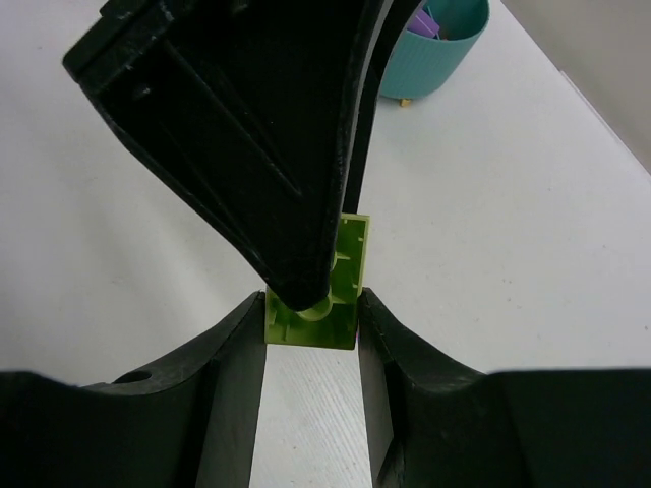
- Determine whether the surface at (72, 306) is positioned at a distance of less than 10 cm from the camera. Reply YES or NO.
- NO
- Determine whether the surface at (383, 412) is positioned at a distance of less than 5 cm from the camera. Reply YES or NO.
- NO
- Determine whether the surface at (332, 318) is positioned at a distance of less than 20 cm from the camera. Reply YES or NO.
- YES
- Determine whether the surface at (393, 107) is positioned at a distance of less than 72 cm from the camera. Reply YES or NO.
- YES
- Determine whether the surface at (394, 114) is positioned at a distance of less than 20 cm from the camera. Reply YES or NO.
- NO
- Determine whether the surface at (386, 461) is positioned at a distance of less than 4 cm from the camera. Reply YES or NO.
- NO
